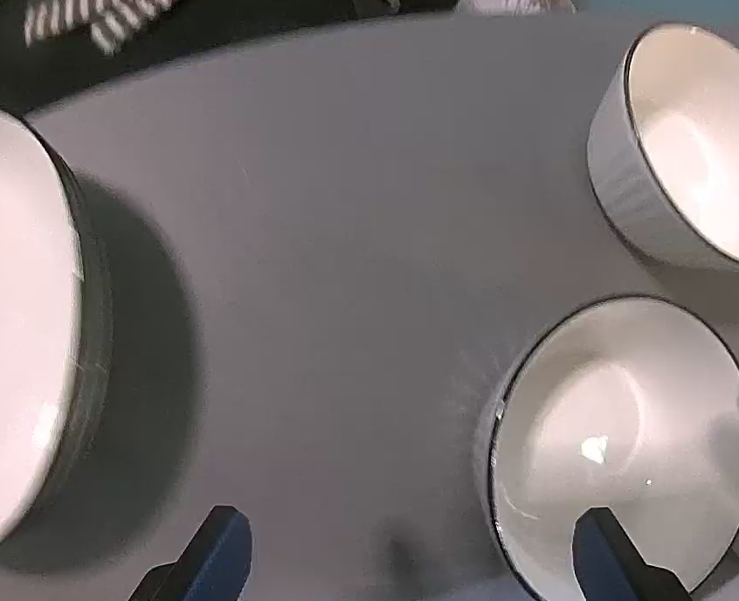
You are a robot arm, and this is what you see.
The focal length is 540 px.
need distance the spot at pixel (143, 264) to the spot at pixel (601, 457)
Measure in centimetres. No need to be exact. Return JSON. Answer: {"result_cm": 20}
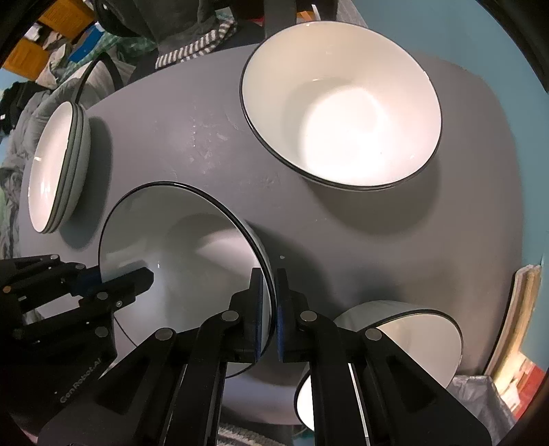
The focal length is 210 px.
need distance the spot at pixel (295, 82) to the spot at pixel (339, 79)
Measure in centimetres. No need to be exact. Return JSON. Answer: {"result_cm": 3}
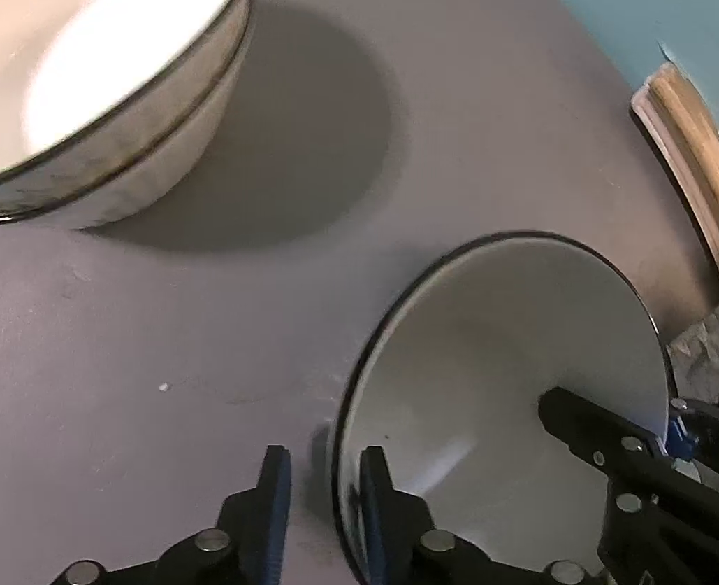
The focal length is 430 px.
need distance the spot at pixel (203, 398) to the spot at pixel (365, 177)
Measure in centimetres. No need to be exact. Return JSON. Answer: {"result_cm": 9}
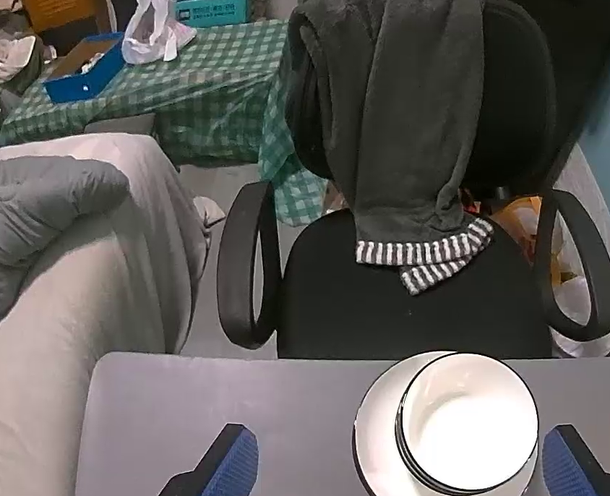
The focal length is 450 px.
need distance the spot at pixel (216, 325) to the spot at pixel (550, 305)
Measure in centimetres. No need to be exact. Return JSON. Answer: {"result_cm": 85}
